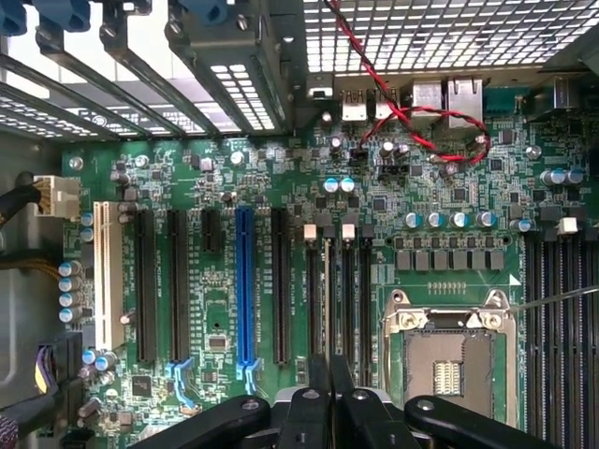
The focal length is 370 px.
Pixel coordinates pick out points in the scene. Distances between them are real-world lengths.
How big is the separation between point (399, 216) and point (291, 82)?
0.313 ft

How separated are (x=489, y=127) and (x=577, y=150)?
51 millimetres

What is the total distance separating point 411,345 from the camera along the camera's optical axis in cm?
21.2

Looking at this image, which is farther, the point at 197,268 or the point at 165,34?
the point at 197,268

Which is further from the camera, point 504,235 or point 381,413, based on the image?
point 504,235

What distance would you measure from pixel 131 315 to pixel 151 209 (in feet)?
0.212

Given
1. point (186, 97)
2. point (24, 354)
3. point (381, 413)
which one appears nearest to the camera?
point (381, 413)

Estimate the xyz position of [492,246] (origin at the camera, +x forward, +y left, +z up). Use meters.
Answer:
(0.209, -0.111, -0.010)

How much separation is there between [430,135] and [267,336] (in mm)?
152

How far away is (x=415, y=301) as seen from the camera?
213mm

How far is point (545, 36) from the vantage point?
0.480ft

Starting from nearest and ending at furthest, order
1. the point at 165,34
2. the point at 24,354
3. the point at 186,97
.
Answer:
the point at 165,34, the point at 186,97, the point at 24,354

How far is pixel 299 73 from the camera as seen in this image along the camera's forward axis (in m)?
0.178

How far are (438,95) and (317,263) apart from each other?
110 mm

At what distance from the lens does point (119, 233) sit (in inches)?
8.58

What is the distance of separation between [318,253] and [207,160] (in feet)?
0.282

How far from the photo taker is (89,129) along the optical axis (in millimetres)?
201

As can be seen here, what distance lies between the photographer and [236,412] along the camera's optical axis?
3.50 inches

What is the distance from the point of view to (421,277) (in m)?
0.213

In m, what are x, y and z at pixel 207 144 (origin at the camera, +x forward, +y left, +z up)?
(0.221, 0.055, 0.051)

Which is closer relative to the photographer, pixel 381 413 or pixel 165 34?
pixel 381 413

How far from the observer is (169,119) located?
18.8 cm

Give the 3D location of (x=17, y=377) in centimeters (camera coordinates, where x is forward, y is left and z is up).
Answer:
(19.9, 15.4, -8.1)
